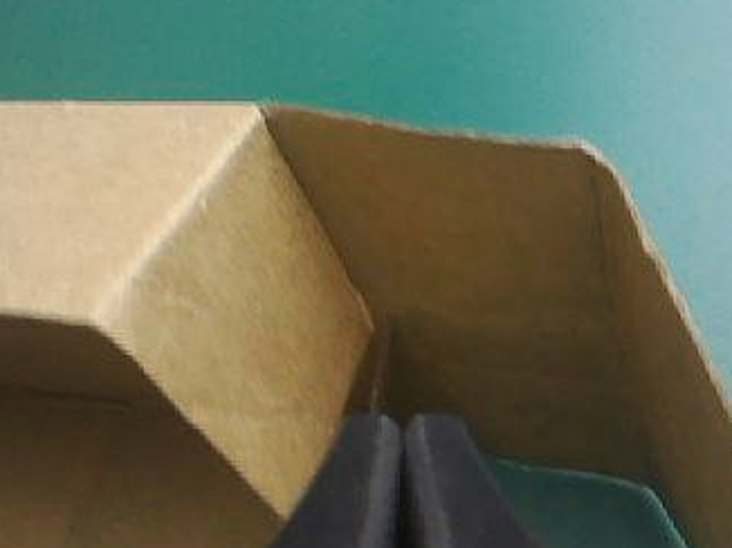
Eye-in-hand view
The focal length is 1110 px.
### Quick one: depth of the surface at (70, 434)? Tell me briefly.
Looks like 49.0 centimetres.

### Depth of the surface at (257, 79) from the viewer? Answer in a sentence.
It's 61.7 centimetres away.

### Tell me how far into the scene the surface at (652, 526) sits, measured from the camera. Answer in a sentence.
Its depth is about 41.3 centimetres.

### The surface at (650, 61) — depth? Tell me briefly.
Around 55.1 centimetres.

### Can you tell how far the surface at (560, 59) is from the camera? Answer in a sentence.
That's 56.6 centimetres.

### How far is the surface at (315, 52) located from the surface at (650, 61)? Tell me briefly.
Around 18.5 centimetres, point to point.

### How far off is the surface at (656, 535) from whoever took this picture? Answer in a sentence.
The depth is 41.1 centimetres.

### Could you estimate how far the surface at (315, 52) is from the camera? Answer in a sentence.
It's roughly 61.9 centimetres from the lens.

